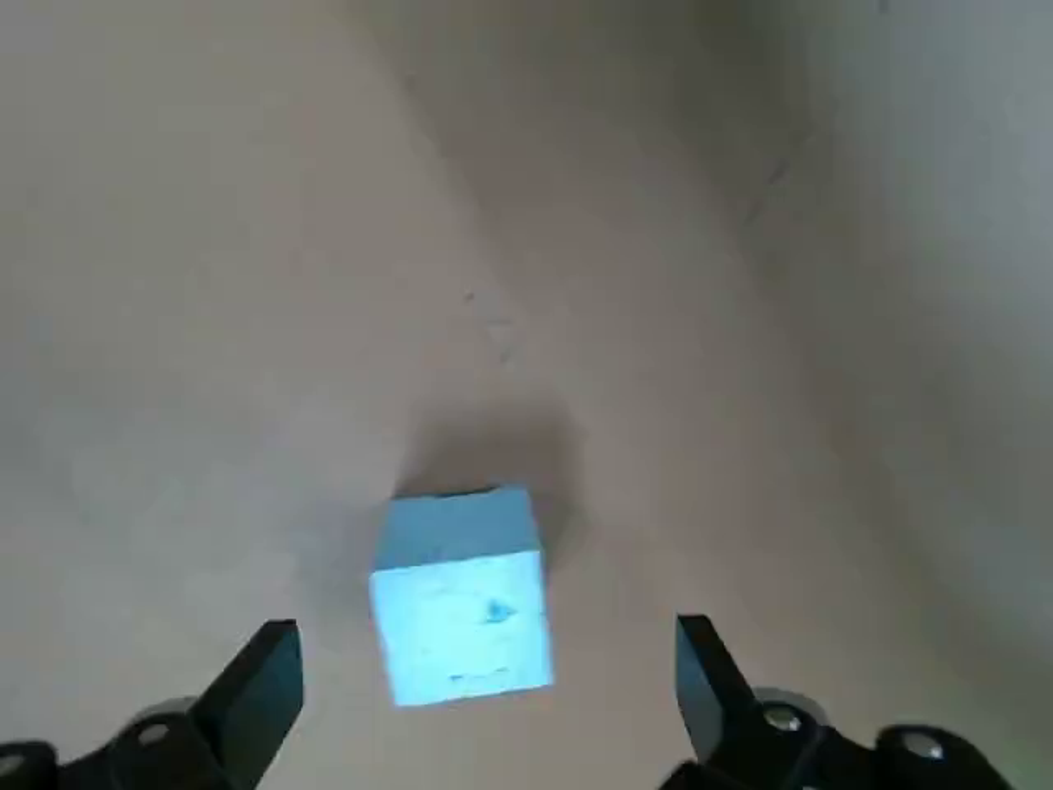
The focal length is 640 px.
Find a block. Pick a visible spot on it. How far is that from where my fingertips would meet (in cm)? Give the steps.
Where the fingertips would meet: pixel (493, 621), depth ≈ 15.6 cm
Block: pixel (461, 591), depth ≈ 23.4 cm
Ahead = object depth - fingertip depth = 23.4 - 15.6 = 7.8 cm
Right of the fingertips ≈ -1.6 cm
Down from the fingertips ≈ 1.7 cm
Total distance = √(ahead² + right² + down²) = √(7.8² + (-1.6)² + 1.7²) = 8.1 cm
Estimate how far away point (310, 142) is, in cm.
23.6
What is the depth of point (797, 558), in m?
0.302
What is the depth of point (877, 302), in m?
0.270
